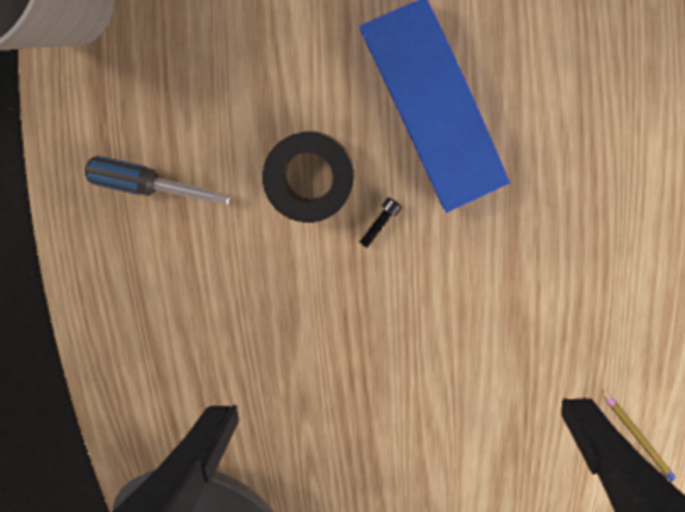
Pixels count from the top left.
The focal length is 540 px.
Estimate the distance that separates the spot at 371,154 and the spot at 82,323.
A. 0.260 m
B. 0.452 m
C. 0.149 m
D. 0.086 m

A

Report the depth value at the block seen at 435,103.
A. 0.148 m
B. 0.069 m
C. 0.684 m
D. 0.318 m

D

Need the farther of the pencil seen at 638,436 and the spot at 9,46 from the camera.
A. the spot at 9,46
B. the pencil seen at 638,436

B

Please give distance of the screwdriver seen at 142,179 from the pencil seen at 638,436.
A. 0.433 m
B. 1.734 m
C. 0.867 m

A

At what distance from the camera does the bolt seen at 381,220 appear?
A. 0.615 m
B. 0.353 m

B

